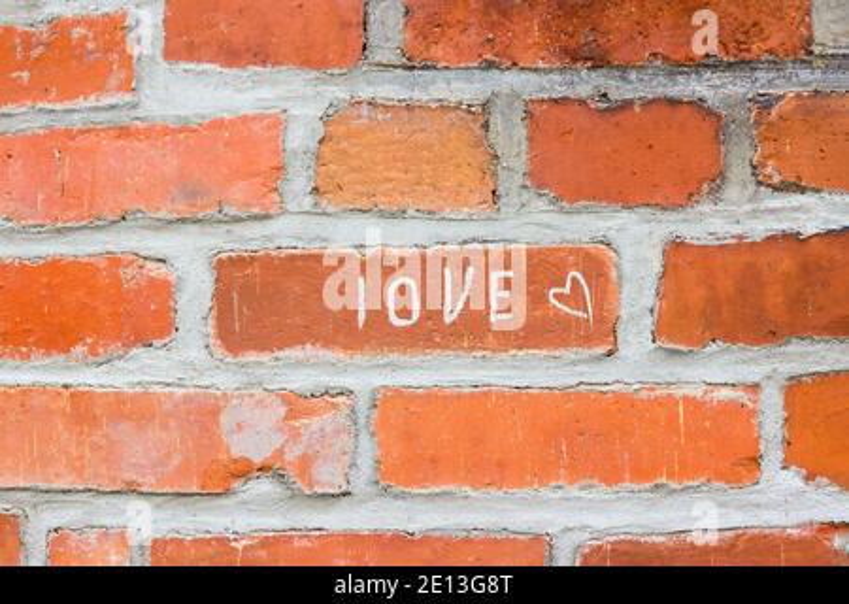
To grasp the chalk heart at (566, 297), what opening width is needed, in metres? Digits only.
0.021
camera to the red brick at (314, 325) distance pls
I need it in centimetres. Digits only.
98.0
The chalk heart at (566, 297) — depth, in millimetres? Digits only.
974
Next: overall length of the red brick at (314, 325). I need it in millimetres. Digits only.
235
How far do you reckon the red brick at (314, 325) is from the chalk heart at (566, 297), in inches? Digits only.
5.9
